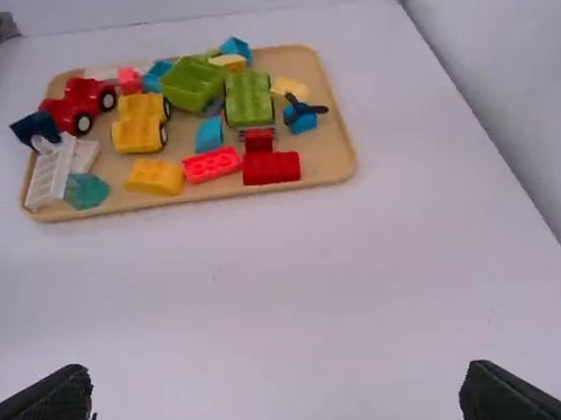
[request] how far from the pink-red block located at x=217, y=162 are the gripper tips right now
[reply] 393 mm
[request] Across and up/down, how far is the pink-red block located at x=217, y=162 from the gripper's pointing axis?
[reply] left 70 mm, then down 51 mm
